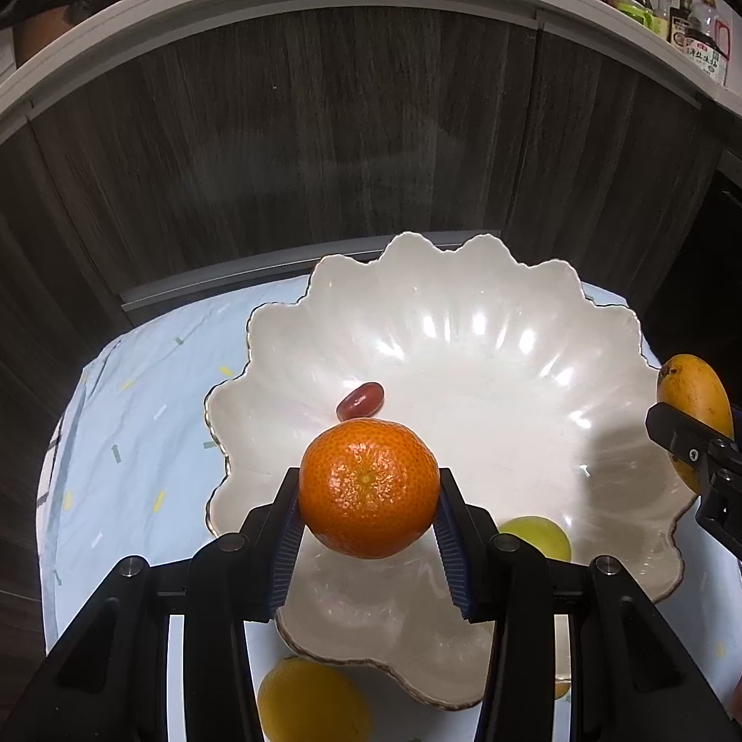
breadth of the tangerine located at (370, 483) = 0.041 m
camera range to the scalloped white bowl = 0.240 m
the tangerine located at (370, 483) distance from the scalloped white bowl located at (525, 384) = 0.189 m
